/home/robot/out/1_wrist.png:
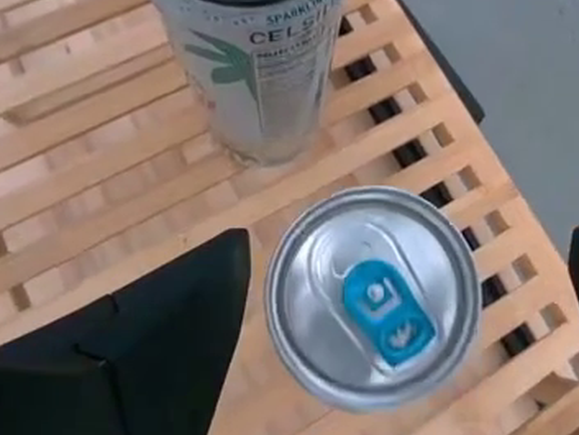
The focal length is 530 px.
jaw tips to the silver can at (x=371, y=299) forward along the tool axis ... 1.1 centimeters.
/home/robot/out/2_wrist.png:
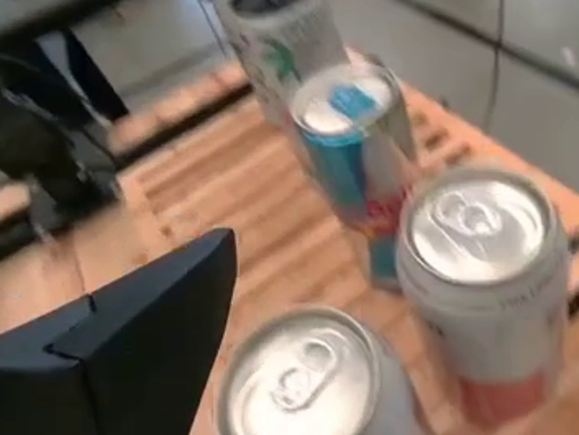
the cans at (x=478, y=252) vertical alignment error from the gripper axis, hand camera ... Down 4.3 centimeters.
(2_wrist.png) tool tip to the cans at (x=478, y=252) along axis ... 6.9 centimeters.
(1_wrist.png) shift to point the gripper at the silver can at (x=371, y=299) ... Left 0.9 centimeters; down 2.1 centimeters.
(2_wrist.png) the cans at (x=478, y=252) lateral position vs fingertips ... Right 2.9 centimeters.
